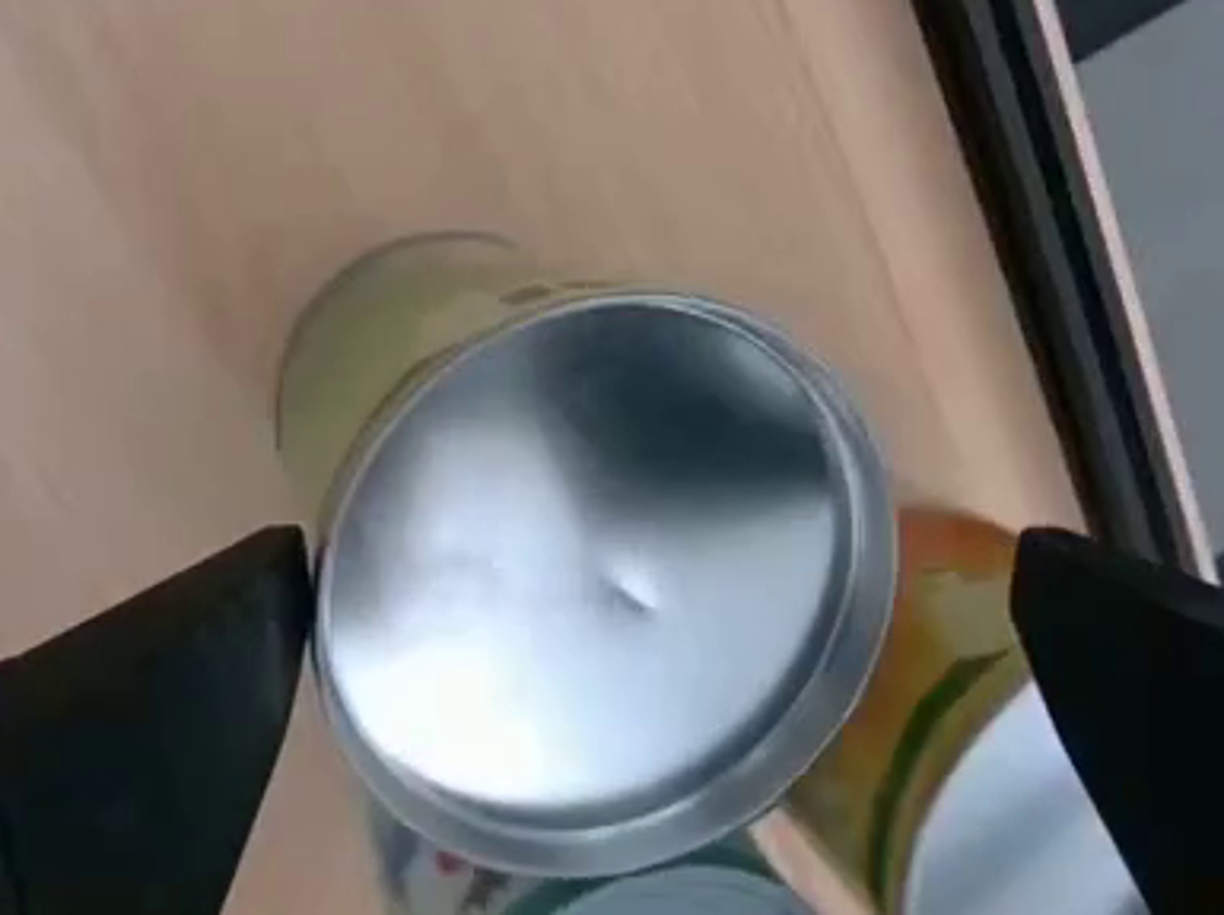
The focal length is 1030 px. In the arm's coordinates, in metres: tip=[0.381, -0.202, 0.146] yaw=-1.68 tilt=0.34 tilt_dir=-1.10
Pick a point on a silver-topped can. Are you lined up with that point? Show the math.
Silver-topped can: pixel (605, 573)
Spot straight below the gripper: (646, 534)
Error right in the image ~ -0.005 m
Error up in the image ~ -0.005 m
Image right, in the arm's axes = (cos(yaw), sin(yaw)) = (cos(-1.68), sin(-1.68)) = (-0.109, -0.994)
Image up, in the arm's axes = (-sin(yaw), cos(yaw)) = (0.994, -0.109)
Move = error right * image right + error up * image up = -0.005 * (-0.109, -0.994) + (-0.005) * (0.994, -0.109) = (-0.004, 0.006) m
Goal = tip + move = (0.381, -0.202) + (-0.004, 0.006) = (0.377, -0.196) m
Distance to move = sqrt((-0.004)**2 + 0.006**2) = 0.007 m
Lined up (within 0.02 m)? 0.007 < 0.02, so yes
